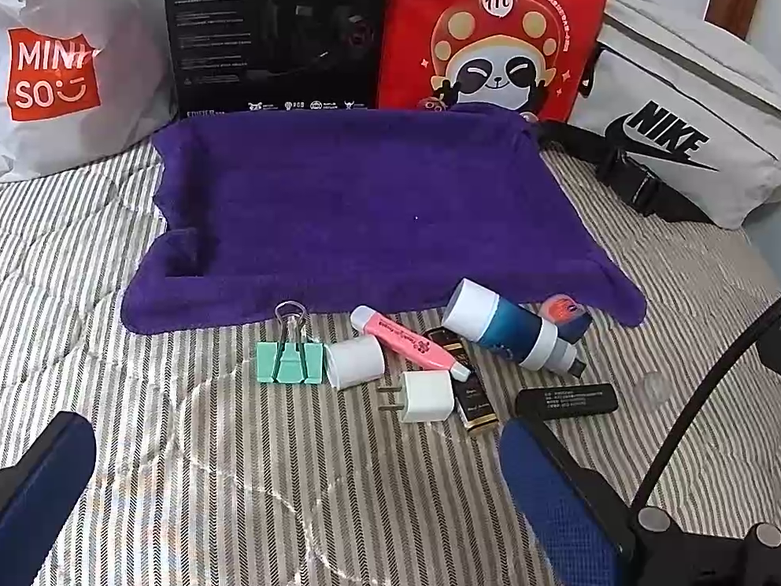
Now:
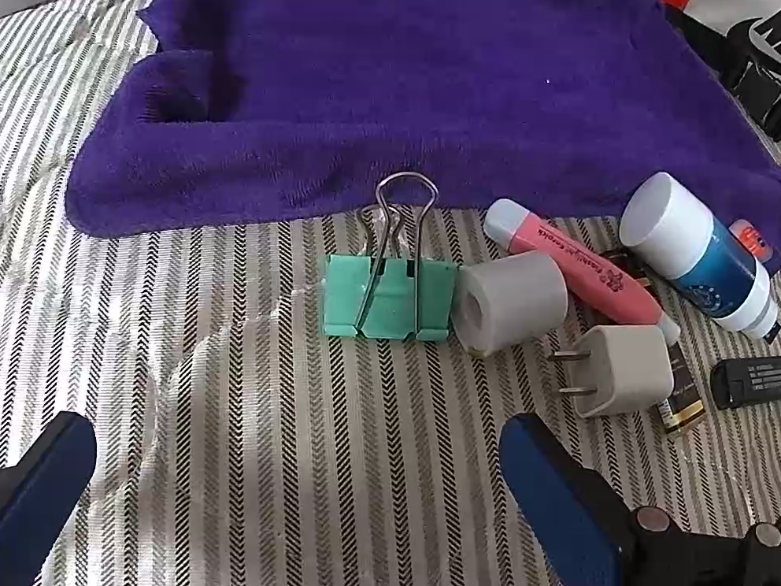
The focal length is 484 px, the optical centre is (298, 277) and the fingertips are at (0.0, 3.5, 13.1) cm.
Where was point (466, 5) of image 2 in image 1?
[370, 164]
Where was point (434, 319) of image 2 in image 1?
[314, 372]
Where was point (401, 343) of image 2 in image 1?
[298, 385]
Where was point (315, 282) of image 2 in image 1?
[254, 356]
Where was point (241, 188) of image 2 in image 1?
[216, 309]
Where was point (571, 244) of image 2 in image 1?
[398, 328]
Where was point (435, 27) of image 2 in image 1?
[347, 185]
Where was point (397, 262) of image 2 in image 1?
[291, 345]
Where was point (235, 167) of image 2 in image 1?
[212, 300]
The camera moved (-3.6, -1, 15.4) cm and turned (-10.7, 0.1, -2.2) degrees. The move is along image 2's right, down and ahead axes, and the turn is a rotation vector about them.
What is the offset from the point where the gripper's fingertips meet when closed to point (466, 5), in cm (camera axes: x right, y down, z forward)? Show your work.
Match in image 1: (370, 164)
Lens distortion: too large to triangulate
Depth by eye ≈ 26.0 cm
Right of the camera ≈ 10.7 cm
Down from the camera ≈ -17.3 cm
Offset = (right, down, depth) - fingertips = (10.7, -17.3, 26.0) - (0.0, 3.5, 13.1) = (10.7, -20.8, 12.9) cm
Would closing now pinch that exact spot? no
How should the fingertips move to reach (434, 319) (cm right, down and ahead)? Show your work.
Match in image 1: (314, 372)
Lens distortion: small
Without the rotation = (314, 372) rotated by (10.7, -0.1, 2.2) degrees = (311, 281)
Shift in x = 311 - 434 = -123 px
Pixels from centre = 311 - 298 = 13 px
Depth = (focal length × move right - pixels from centre × move ahead) / shift = (484 × (-3.6) - 13 × 15.4) / (-123) = (-1742.4 - 200.2) / (-123) = -1942.6 / (-123) = 15.8 cm
Right of the camera ≈ 4.6 cm
Down from the camera ≈ 1.4 cm
Offset = (right, down, depth) - fingertips = (4.6, 1.4, 15.8) - (0.0, 3.5, 13.1) = (4.6, -2.1, 2.7) cm
Would closing now pinch that exact spot? no
